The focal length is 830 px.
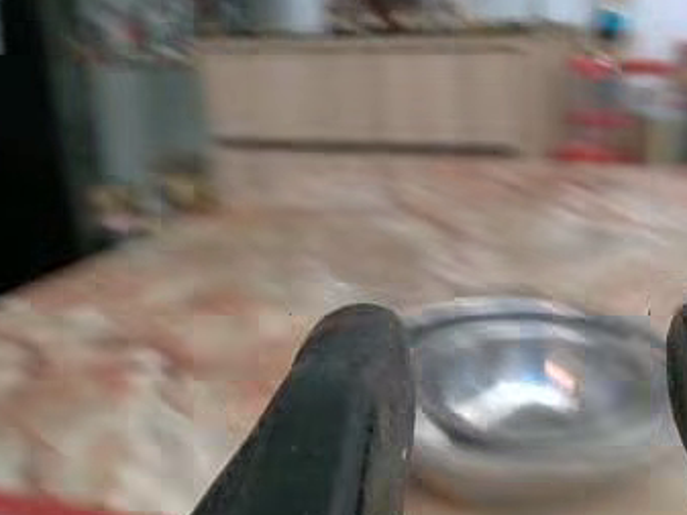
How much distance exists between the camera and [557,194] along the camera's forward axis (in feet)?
2.888

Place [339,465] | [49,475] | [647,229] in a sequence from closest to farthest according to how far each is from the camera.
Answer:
[339,465] → [49,475] → [647,229]

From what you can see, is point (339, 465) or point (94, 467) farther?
point (94, 467)

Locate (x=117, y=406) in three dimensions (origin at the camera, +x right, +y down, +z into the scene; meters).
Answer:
(-0.116, 0.077, 0.443)

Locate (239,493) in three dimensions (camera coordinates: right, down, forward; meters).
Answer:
(-0.008, 0.018, 0.065)

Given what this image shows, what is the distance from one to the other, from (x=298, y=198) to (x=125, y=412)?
0.510 meters

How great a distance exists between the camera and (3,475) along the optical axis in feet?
1.264

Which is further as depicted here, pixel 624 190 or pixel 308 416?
pixel 624 190

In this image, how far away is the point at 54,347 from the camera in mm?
525

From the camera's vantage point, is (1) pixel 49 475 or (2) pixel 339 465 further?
(1) pixel 49 475

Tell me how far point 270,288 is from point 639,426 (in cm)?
36.8

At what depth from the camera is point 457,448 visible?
290 millimetres

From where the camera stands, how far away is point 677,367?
0.097 metres

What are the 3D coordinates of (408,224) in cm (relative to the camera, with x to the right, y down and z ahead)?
(6.5, -3.2, 80.2)

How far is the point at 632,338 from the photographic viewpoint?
375mm

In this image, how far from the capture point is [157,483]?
0.368 meters

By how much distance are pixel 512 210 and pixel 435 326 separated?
451 mm

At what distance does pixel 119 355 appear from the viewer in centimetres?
50.8

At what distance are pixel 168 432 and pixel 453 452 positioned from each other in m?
0.175

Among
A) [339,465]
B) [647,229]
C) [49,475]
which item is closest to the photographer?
[339,465]

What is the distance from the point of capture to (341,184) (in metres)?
0.964

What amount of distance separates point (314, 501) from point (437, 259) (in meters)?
0.624
